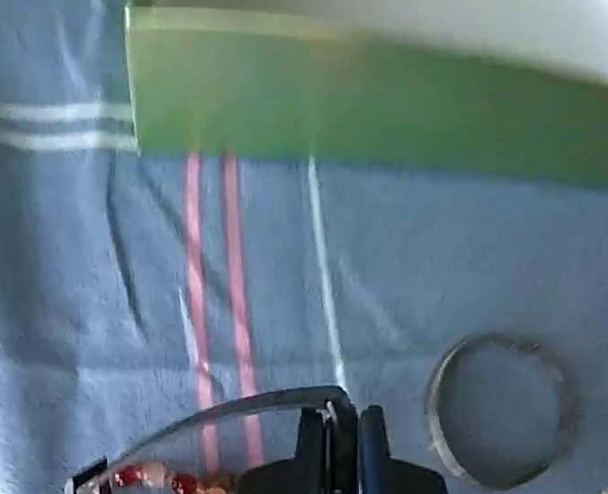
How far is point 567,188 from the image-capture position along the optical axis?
23.5cm

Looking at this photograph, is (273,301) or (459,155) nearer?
(273,301)

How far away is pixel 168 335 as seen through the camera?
177 millimetres

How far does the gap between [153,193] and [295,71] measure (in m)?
0.071

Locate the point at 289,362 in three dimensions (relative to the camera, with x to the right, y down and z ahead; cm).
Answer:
(-0.5, 3.8, 18.1)

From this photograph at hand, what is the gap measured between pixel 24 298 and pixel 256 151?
0.323 ft

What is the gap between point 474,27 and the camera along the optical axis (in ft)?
0.854

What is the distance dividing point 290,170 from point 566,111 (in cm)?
10.5

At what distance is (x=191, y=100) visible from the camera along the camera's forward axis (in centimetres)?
16.9

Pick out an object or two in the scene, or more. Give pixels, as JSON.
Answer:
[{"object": "thin metal band", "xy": [194, 422]}]

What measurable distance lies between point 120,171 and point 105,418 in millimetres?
89

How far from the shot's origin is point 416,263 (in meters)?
0.205

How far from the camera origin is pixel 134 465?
0.514 feet

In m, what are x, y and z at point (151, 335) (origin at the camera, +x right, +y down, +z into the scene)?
(-0.050, 0.028, 0.176)

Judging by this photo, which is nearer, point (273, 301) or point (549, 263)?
point (273, 301)

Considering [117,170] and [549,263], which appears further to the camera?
[549,263]

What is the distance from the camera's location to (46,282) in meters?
0.174

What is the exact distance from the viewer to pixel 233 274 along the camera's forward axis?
0.621 ft
